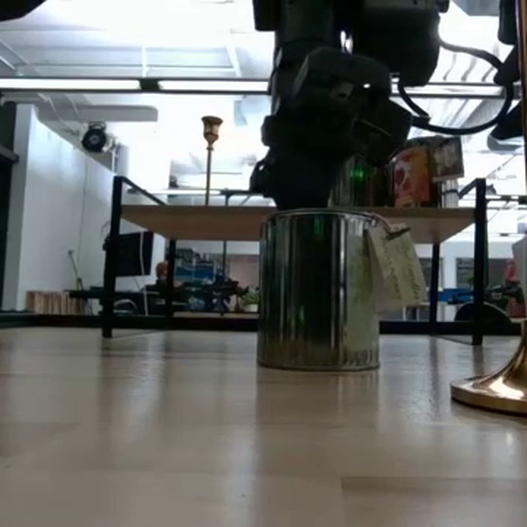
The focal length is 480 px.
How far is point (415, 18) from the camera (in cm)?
37.1
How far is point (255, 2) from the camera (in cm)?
38.7
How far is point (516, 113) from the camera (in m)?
0.397
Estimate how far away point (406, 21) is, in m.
0.370
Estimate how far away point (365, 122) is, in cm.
36.2
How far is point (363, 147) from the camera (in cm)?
39.1
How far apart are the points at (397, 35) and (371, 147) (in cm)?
8.6
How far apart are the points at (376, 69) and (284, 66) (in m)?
0.098
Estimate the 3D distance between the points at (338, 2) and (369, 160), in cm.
13.3
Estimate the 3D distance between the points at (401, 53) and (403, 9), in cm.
3.2
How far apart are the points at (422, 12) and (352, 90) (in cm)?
14.0
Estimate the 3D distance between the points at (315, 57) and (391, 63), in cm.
13.2
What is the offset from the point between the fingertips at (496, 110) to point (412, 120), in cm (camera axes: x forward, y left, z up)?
0.9, 6.4, -0.5
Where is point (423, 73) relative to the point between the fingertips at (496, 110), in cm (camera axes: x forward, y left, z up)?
2.8, 5.0, 4.0
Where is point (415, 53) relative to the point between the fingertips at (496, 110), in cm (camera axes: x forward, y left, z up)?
1.0, 6.1, 4.8
